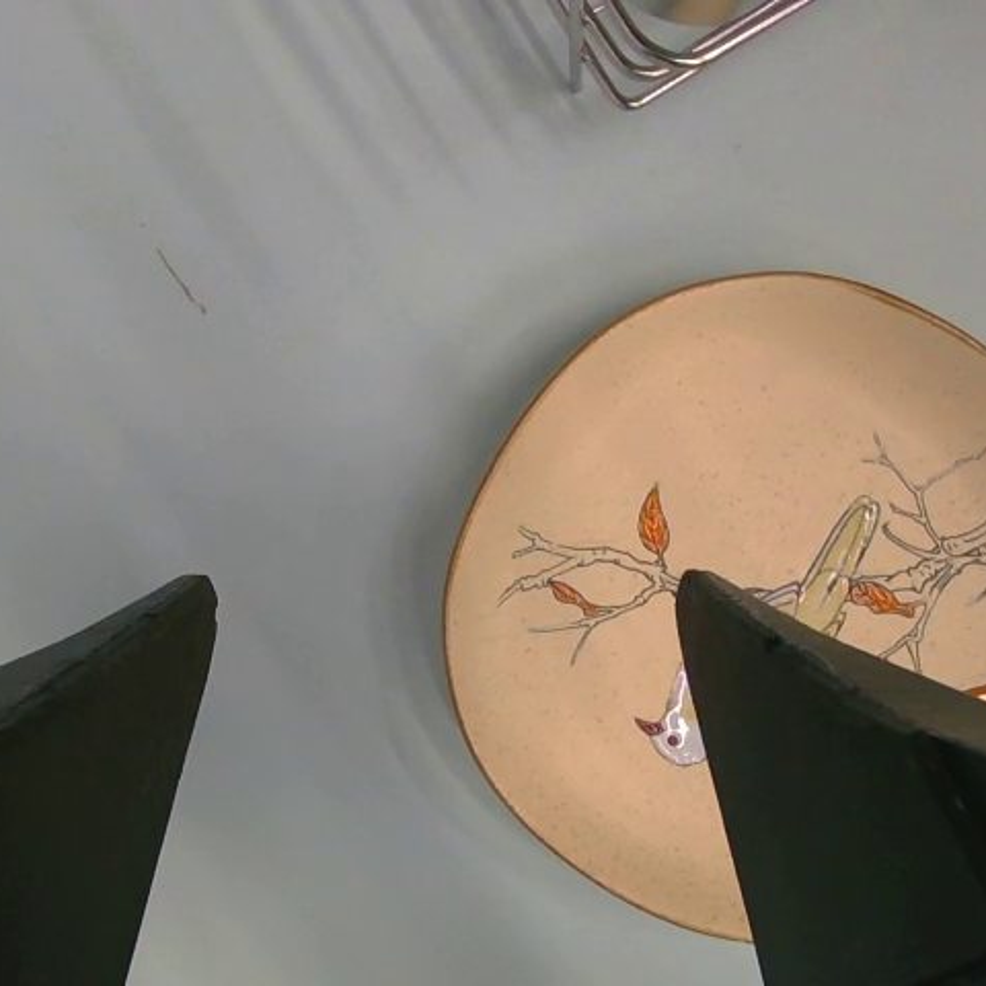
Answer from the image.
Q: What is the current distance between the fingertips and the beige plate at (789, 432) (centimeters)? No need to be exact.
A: The beige plate at (789, 432) is 16 cm away.
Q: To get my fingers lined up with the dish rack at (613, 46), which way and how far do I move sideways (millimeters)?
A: Just about 54 mm right.
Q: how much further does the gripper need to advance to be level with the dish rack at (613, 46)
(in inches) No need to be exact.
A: The dish rack at (613, 46): 8 in.
